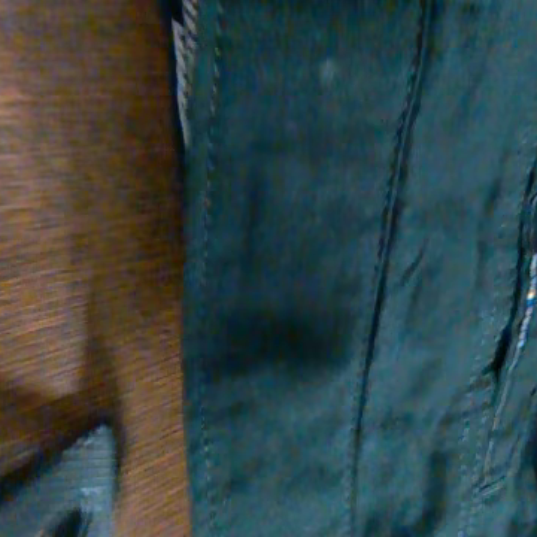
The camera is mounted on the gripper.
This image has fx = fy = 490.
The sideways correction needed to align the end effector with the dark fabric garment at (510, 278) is 2.5 in to the right.
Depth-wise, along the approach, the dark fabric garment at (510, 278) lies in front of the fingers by 3.0 in.
